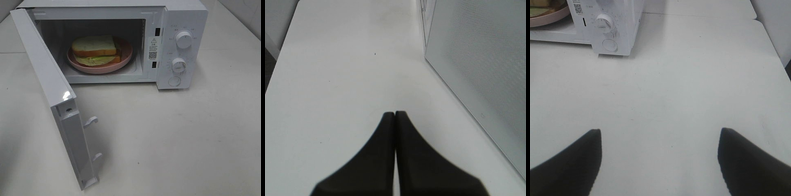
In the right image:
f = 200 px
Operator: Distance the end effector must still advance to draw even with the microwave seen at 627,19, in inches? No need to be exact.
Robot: About 15 inches.
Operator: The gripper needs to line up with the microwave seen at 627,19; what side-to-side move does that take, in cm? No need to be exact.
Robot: Left 6 centimeters.
